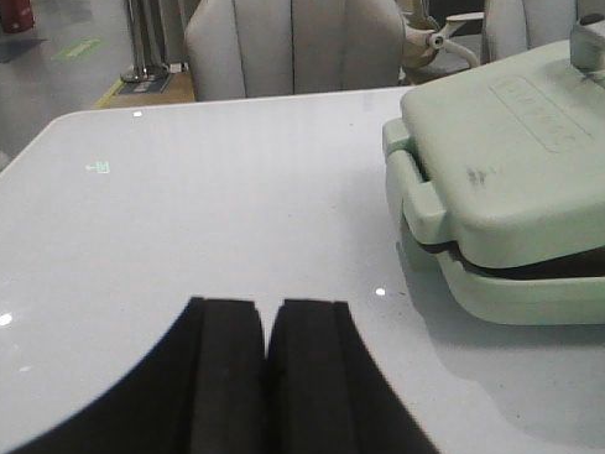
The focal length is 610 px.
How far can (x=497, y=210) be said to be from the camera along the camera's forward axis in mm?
352

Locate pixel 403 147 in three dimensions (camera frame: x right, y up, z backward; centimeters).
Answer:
(8.3, 6.5, -50.0)

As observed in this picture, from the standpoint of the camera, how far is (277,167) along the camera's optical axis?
0.69 metres

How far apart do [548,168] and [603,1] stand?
116.0cm

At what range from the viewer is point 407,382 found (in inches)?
14.86

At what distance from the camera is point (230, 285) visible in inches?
18.94

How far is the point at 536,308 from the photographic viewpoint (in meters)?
0.37

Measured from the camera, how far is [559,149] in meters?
0.39

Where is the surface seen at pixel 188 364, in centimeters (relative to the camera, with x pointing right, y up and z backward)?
(-1.7, -2.0, -9.0)

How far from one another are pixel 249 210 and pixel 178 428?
0.52 metres

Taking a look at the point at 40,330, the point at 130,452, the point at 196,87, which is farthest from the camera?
the point at 196,87

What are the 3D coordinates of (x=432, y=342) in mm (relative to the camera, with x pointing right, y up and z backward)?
(85, -75, -408)

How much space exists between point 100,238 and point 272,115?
36.7 cm

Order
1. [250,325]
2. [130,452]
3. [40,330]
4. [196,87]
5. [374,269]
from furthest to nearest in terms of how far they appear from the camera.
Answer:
1. [196,87]
2. [374,269]
3. [40,330]
4. [250,325]
5. [130,452]

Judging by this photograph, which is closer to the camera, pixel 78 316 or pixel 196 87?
pixel 78 316

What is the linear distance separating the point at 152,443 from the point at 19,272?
50.0cm

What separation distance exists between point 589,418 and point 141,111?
2.462 feet

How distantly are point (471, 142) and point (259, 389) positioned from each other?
37.0 centimetres

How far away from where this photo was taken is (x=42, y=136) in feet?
2.75

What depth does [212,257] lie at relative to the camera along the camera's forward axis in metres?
0.52

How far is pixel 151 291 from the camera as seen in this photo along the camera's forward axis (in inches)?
18.90

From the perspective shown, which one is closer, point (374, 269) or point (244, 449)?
point (244, 449)

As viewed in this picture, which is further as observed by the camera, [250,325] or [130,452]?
[250,325]
